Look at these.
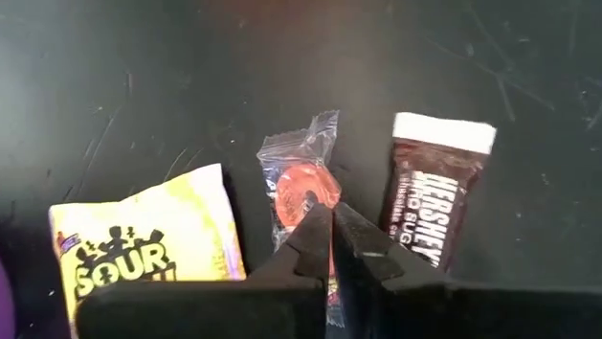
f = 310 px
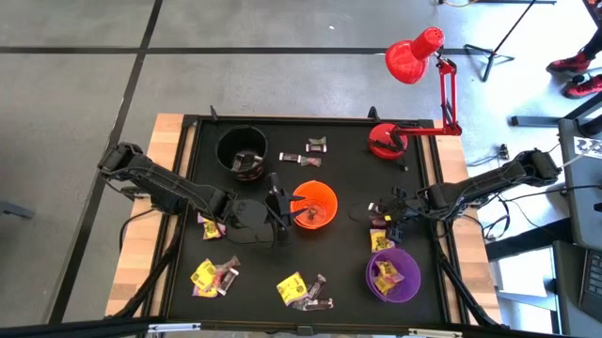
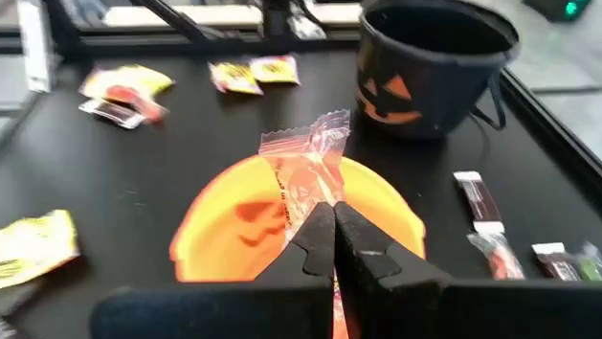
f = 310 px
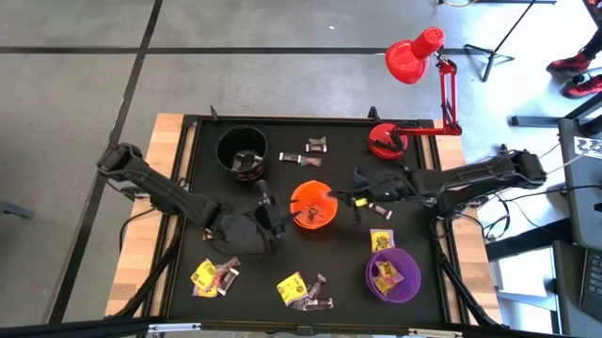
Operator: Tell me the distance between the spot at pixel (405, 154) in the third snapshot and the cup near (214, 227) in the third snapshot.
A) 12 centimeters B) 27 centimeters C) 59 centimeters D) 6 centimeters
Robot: B
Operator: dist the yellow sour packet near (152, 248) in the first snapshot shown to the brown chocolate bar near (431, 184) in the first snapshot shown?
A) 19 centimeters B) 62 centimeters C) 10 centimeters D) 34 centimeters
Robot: C
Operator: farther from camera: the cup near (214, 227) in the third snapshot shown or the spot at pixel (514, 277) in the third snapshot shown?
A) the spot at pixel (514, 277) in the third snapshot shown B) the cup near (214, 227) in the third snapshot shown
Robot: A
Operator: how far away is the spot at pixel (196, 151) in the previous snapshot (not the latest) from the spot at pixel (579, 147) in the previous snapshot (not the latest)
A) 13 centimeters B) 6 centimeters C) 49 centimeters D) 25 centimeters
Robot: C
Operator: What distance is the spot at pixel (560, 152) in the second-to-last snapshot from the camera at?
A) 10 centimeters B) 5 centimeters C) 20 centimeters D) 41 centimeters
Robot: D
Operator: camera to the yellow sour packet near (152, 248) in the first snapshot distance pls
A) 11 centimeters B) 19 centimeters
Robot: A
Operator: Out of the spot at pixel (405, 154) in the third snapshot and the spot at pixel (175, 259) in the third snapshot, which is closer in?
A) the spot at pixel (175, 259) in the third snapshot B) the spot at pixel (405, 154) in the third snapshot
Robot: A
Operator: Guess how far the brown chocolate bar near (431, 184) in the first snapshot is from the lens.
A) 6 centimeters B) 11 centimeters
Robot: B
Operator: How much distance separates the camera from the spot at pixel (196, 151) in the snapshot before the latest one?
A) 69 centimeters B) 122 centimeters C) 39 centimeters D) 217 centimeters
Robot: C
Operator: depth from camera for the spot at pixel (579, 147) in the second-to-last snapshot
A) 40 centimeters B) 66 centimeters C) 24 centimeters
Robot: A
